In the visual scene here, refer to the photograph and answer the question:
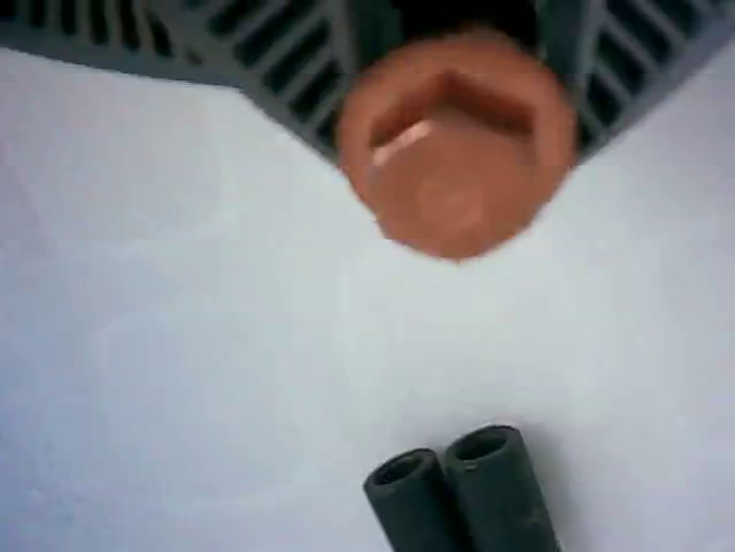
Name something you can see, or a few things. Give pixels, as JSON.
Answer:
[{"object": "sleeves", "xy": [458, 496]}]

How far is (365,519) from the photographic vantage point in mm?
197
